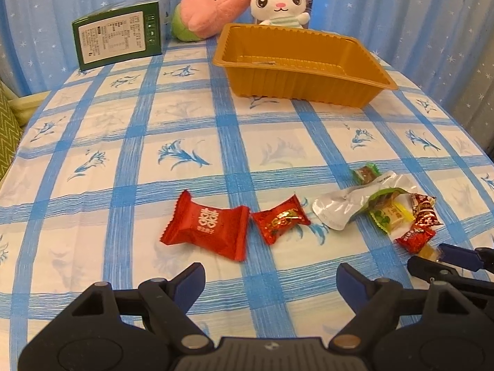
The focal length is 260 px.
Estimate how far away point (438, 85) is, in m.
0.854
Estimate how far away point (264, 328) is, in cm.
17.4
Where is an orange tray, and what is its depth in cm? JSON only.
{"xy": [348, 81], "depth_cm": 32.7}
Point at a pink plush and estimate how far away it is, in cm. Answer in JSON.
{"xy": [208, 8], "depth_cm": 44.8}
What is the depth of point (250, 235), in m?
0.221
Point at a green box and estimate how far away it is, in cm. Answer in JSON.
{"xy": [118, 37], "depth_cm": 38.9}
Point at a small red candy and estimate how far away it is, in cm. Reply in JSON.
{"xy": [279, 219], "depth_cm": 21.7}
